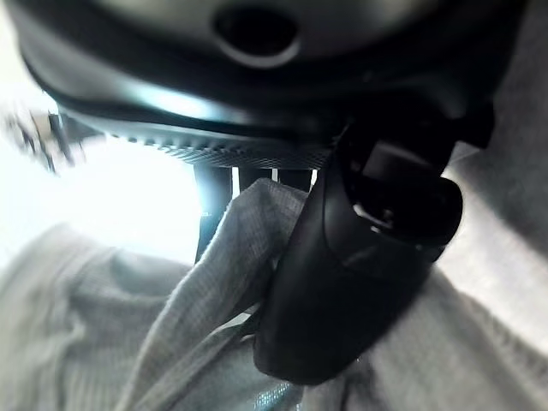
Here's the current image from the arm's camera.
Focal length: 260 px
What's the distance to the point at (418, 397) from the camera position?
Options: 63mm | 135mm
63mm
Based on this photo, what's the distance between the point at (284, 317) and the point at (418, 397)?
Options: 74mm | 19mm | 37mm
37mm
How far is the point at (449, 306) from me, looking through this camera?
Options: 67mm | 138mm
67mm
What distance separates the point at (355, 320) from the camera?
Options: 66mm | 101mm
66mm
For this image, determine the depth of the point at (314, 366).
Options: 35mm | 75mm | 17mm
75mm
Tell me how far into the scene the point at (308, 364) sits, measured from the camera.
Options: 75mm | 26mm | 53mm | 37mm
75mm
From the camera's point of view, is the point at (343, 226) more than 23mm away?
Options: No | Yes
Yes
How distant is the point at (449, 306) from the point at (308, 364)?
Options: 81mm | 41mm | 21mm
41mm
